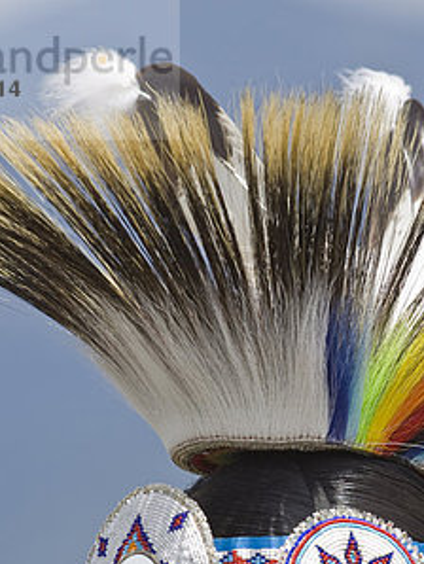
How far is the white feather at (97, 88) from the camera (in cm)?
523.0
